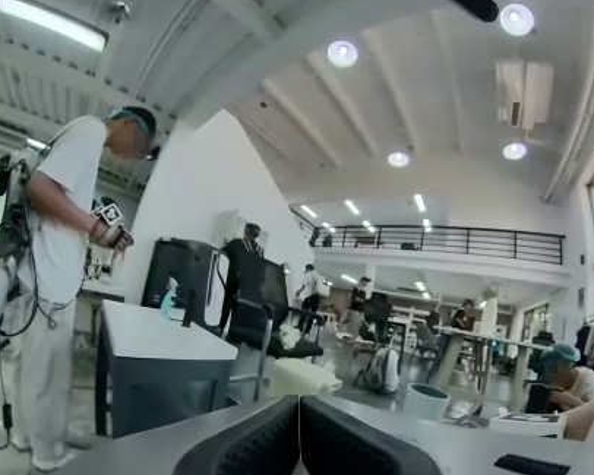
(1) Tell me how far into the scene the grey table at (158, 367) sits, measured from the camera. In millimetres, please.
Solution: 475 millimetres, roughly.
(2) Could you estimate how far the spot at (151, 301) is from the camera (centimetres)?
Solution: Maybe 185.3 centimetres.
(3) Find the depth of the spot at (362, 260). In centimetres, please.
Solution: About 630.5 centimetres.
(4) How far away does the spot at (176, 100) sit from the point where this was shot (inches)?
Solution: Roughly 88.8 inches.
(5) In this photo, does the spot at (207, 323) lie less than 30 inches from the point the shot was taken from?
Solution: No
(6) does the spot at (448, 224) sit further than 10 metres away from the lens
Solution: No
